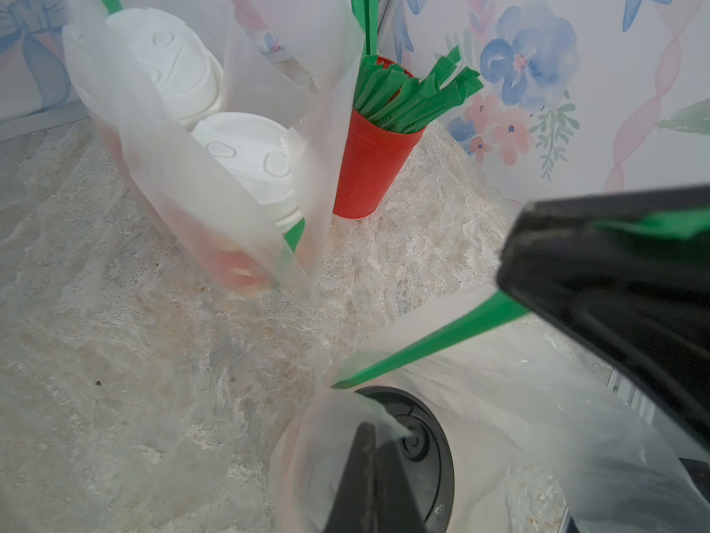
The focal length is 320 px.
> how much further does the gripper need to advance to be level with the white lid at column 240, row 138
Around 15 cm
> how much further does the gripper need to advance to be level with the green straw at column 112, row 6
Around 20 cm
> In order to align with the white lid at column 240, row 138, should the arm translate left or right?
Left
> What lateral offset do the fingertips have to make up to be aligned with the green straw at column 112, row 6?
18 cm left
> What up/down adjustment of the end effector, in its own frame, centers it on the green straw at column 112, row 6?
13 cm up
